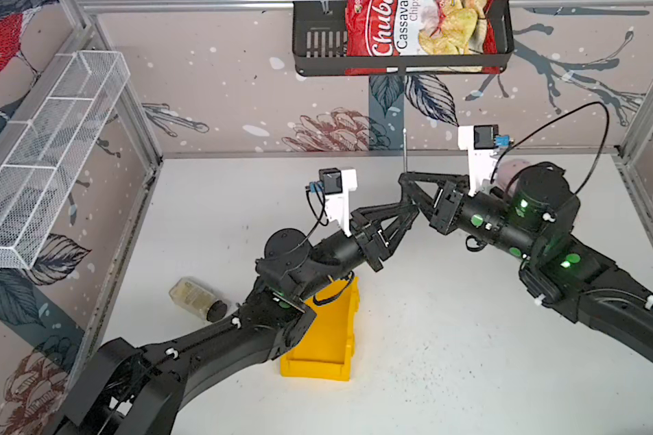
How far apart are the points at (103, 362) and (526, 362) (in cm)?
70.6
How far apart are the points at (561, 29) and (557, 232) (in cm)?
63.5
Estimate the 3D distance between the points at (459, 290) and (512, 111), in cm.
47.3
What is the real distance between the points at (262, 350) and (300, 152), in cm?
74.5
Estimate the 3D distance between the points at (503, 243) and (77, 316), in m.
0.83
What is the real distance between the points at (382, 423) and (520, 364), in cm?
26.9
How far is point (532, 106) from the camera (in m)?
1.19
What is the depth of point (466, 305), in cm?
97.0
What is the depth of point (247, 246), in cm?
107.1
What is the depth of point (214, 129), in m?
1.23
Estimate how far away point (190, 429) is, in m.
0.84
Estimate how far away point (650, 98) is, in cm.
114.7
